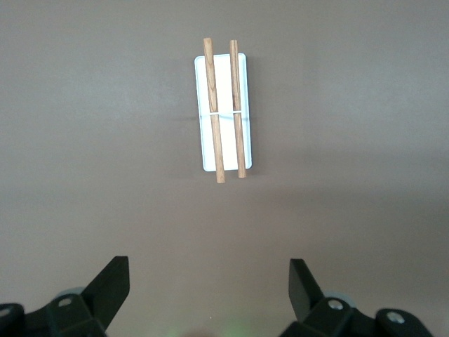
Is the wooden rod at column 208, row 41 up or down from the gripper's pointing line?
up
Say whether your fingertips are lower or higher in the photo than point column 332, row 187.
lower
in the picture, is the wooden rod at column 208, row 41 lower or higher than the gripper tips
higher
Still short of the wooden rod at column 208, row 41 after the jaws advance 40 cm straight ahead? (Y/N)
N
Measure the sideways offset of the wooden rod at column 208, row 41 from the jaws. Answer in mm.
20 mm to the left
